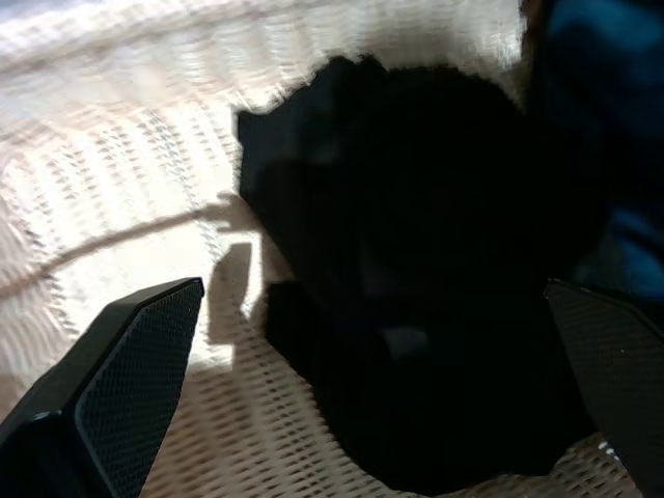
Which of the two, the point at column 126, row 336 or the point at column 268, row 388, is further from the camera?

The point at column 268, row 388.

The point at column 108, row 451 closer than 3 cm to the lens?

No.

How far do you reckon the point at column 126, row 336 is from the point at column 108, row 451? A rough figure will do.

Around 2 cm.

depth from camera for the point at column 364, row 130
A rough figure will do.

Around 21 cm.

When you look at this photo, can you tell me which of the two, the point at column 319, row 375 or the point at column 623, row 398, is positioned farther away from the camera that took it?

The point at column 319, row 375.

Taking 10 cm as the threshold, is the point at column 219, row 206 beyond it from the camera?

Yes.

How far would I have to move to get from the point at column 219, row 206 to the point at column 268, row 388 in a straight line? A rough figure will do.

Around 9 cm.

